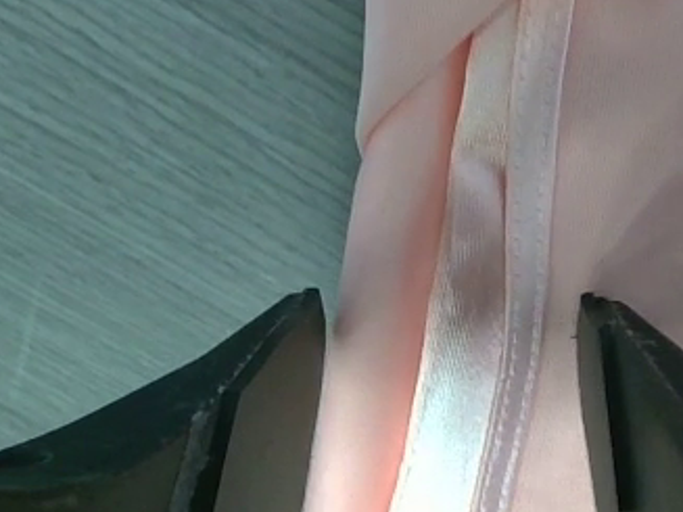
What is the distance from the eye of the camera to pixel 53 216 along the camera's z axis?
18.5 cm

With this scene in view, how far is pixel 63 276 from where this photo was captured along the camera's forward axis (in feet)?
0.633

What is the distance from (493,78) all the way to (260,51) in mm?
44

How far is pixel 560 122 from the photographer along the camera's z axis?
12.9 centimetres

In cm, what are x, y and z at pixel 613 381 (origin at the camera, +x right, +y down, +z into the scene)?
(4.2, 1.9, 12.2)

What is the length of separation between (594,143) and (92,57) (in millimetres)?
96

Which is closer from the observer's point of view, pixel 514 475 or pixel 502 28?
pixel 502 28

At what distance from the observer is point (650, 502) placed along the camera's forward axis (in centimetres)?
9.9

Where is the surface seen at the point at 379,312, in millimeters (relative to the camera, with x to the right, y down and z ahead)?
(7, 10, 154)

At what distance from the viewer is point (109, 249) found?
185 mm

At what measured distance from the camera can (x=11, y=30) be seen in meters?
0.165

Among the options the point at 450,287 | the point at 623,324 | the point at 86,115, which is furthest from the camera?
the point at 86,115

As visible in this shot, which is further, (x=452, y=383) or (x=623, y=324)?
(x=452, y=383)

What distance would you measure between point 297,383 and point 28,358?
0.103 m

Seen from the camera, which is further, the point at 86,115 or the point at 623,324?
the point at 86,115

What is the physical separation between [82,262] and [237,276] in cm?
3.7

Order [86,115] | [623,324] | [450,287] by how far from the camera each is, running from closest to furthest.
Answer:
1. [623,324]
2. [450,287]
3. [86,115]

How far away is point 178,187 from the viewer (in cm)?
17.0

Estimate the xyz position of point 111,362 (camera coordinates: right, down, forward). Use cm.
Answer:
(-5.3, 2.5, 20.2)

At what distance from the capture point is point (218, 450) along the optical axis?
94 millimetres

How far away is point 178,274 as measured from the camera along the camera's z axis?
18.2 centimetres

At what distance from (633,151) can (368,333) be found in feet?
0.197

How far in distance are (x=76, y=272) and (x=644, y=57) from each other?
130 millimetres
